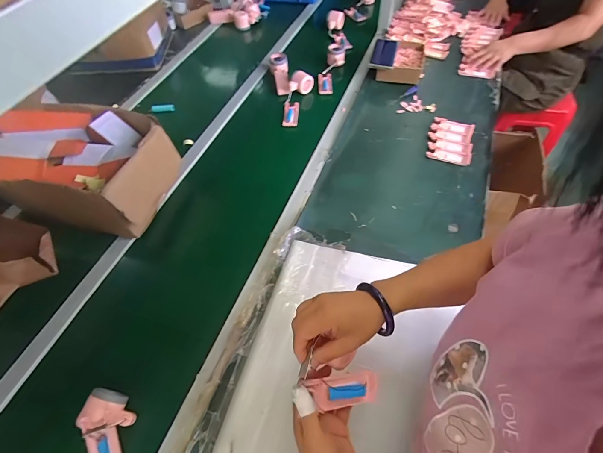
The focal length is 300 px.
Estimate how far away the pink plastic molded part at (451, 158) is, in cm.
78.7
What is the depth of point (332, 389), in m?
0.365
